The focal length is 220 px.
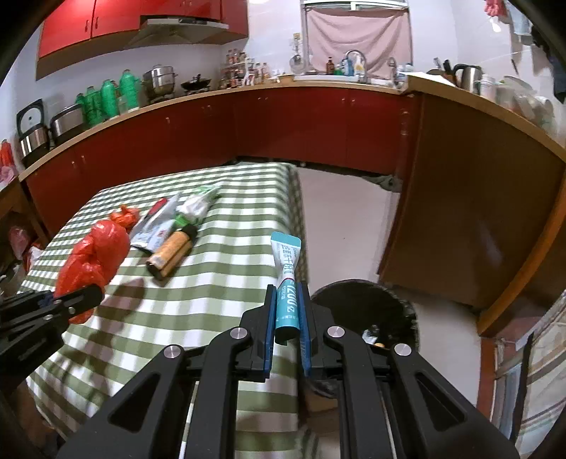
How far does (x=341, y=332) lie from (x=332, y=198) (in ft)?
4.623

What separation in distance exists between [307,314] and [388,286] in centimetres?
85.0

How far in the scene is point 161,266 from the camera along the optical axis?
0.580 ft

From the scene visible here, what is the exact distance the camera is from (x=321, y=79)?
66.56 inches

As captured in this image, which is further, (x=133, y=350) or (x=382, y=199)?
(x=382, y=199)

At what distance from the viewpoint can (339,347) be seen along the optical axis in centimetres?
7.1

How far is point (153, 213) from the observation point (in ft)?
0.753

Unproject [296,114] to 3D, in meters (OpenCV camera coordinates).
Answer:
(0.088, -0.994, 1.551)

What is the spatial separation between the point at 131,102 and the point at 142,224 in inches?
56.75

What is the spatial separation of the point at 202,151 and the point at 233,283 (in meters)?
1.713

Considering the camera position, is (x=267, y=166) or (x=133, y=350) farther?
(x=267, y=166)

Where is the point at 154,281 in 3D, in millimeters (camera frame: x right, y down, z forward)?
(-129, 43, 183)

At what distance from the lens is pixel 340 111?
1391 millimetres

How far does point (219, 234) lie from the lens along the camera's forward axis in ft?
0.758

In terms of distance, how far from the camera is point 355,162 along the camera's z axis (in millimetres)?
1613

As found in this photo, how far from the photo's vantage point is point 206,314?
15.2 centimetres

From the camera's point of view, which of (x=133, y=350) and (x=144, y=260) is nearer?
(x=133, y=350)
